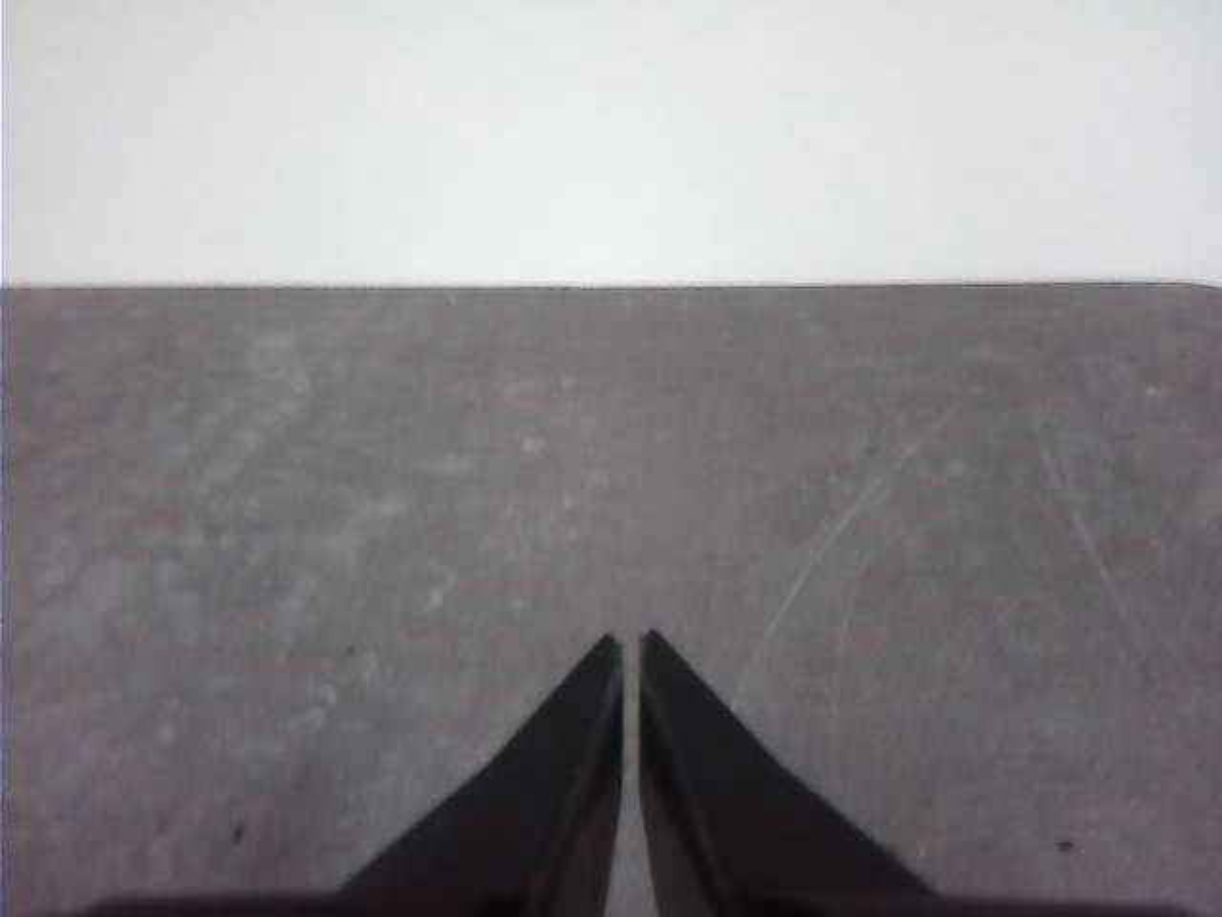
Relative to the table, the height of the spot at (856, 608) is 0cm.
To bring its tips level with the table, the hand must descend 14cm.
